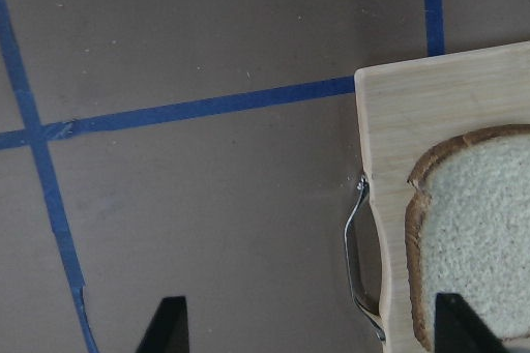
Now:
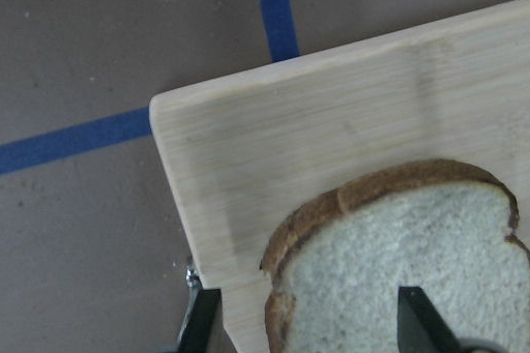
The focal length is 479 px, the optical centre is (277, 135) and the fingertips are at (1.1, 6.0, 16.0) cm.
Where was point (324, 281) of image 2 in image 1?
[450, 189]
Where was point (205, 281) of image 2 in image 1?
[373, 184]
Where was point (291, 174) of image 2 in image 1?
[435, 122]
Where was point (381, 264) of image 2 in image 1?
[487, 184]
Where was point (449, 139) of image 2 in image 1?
out of view
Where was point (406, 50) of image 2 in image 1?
[513, 53]
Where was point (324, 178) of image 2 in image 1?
[455, 127]
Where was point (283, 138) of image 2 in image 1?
[433, 99]
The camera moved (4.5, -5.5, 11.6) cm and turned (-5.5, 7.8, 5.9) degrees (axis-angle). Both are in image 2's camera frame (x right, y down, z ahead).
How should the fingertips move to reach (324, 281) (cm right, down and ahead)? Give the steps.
Match in image 1: (450, 189)
Lens distortion: small
With the camera's turn undone = (450, 189) rotated by (5.5, -7.8, -5.9) degrees = (381, 128)
Shift in y = 128 − 281 = -153 px
Pixels from centre = 128 − 135 = -7 px
Depth = (focal length × move down − pixels from centre × move ahead) / shift = (479 × (-5.5) − (-7) × 11.6) / (-153) = (-2634.5 − (-81.2)) / (-153) = -2553.3 / (-153) = 16.7 cm
Right of the camera = (x − centre x) × depth / focal length = (324 − 277) × 16.7 / 479 = 1.6 cm
Down from the camera = (y − centre y) × depth / focal length = (281 − 135) × 16.7 / 479 = 5.1 cm
Offset = (right, down, depth) − fingertips = (1.6, 5.1, 16.7) − (1.1, 6.0, 16.0) = (0.5, -0.9, 0.7) cm
If I closed now, would that point be between the fingertips? maybe
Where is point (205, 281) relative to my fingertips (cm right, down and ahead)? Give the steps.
Match in image 1: (373, 184)
Lens distortion: small
With the camera's turn undone = (373, 184) rotated by (5.5, -7.8, -5.9) degrees = (308, 131)
Shift in y = 131 − 281 = -150 px
Pixels from centre = 131 − 135 = -4 px
Depth = (focal length × move down − pixels from centre × move ahead) / shift = (479 × (-5.5) − (-4) × 11.6) / (-150) = (-2634.5 − (-46.4)) / (-150) = -2588.1 / (-150) = 17.3 cm
Right of the camera = (x − centre x) × depth / focal length = (205 − 277) × 17.3 / 479 = -2.6 cm
Down from the camera = (y − centre y) × depth / focal length = (281 − 135) × 17.3 / 479 = 5.3 cm
Offset = (right, down, depth) − fingertips = (-2.6, 5.3, 17.3) − (1.1, 6.0, 16.0) = (-3.7, -0.7, 1.3) cm
If I closed now, would that point be between the fingertips? maybe
